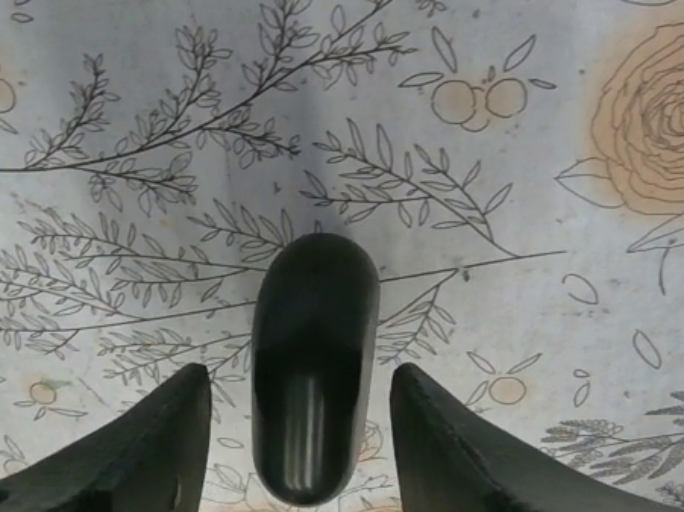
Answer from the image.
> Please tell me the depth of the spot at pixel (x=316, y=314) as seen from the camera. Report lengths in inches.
Somewhere near 5.0in.
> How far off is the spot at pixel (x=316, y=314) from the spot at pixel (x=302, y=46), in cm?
Best guess: 5.6cm.
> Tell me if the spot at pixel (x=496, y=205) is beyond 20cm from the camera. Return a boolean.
False
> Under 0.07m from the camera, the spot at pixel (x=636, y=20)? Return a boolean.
False
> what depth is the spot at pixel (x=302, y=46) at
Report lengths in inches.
I'd say 5.4in.
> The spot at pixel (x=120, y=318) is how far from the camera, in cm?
It's roughly 17.2cm from the lens.
